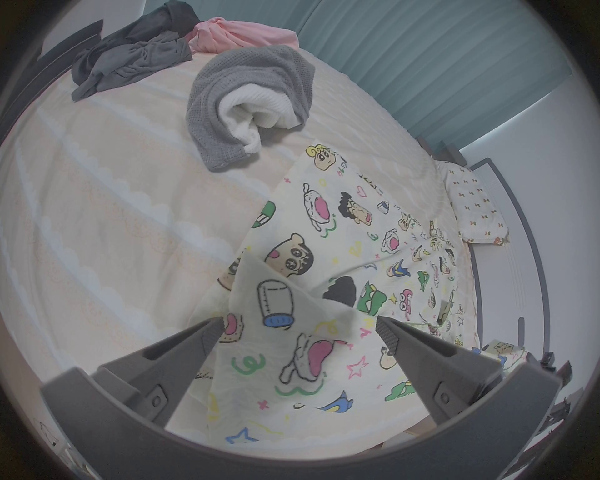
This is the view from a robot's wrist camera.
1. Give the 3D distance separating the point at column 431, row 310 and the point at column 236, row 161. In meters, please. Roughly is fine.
0.42 meters
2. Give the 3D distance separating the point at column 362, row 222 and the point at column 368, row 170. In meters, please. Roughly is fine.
0.14 meters
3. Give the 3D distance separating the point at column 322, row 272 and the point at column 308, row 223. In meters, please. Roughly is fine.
0.05 meters
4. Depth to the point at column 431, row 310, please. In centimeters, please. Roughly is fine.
25 centimeters
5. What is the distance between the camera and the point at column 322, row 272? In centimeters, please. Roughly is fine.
16 centimeters
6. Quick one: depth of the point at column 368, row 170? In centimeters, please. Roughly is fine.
28 centimeters
